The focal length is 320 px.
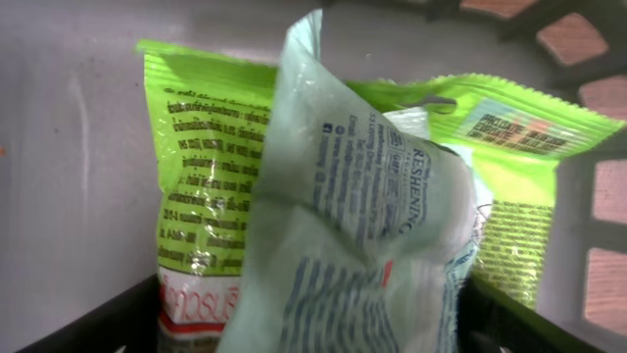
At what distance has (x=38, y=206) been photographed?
0.323 ft

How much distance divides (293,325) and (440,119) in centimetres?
7.1

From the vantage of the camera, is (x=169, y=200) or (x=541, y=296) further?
(x=541, y=296)

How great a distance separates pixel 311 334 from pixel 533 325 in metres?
0.044

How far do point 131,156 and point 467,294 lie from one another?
0.108m

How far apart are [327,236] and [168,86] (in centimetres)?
5.5

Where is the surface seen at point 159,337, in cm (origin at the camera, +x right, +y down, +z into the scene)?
(-3.8, 3.9, 7.8)

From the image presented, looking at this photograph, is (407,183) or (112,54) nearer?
(407,183)

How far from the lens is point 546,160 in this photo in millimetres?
108

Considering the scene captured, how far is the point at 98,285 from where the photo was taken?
0.102 meters

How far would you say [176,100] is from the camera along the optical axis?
0.264 ft

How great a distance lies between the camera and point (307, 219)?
0.069 meters

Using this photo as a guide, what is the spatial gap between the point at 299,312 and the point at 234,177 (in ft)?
0.111

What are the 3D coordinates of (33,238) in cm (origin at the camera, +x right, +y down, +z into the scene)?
(-8.8, 1.9, 9.9)

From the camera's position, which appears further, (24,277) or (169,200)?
(24,277)

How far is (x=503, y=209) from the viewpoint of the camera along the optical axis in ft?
0.357

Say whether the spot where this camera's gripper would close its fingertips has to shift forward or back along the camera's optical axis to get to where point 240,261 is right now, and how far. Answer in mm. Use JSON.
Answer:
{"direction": "back", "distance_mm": 21}

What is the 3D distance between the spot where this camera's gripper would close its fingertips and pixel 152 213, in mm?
57

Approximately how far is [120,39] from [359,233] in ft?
0.310

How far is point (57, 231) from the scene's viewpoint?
100 mm

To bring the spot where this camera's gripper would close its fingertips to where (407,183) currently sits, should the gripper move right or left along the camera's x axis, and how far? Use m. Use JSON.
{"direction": "right", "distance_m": 0.024}

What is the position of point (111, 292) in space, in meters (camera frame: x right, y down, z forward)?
(-0.066, 0.038, 0.103)

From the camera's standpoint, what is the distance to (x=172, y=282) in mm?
73

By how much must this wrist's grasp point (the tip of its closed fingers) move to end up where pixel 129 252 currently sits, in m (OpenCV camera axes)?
(-0.059, -0.009, 0.008)

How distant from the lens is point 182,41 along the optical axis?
4.01 inches
